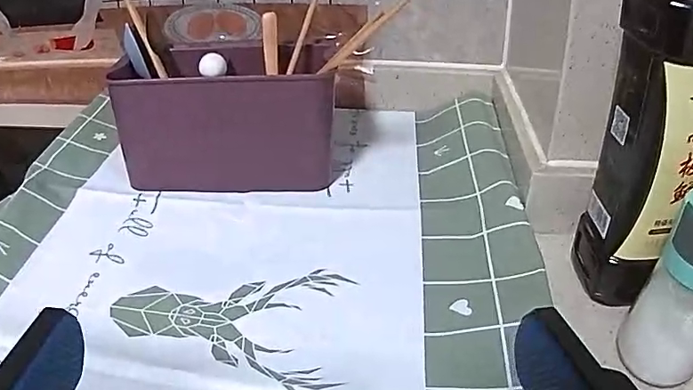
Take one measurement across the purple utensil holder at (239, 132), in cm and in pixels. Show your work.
Real span ≈ 18.1 cm
Edge pixels: (114, 117), (333, 117)
Apparent span = 333 - 114 = 219 px
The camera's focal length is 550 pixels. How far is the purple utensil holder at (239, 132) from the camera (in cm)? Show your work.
Distance = focal length * real span / apparent span = 550 * 18.1 / 219 = 45.5 cm
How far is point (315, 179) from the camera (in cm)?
45.5
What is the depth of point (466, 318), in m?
0.326
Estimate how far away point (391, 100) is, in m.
0.581
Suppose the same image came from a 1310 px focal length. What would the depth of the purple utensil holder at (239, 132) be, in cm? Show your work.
Distance = focal length * real span / apparent span = 1310 * 18.1 / 219 = 108.3 cm
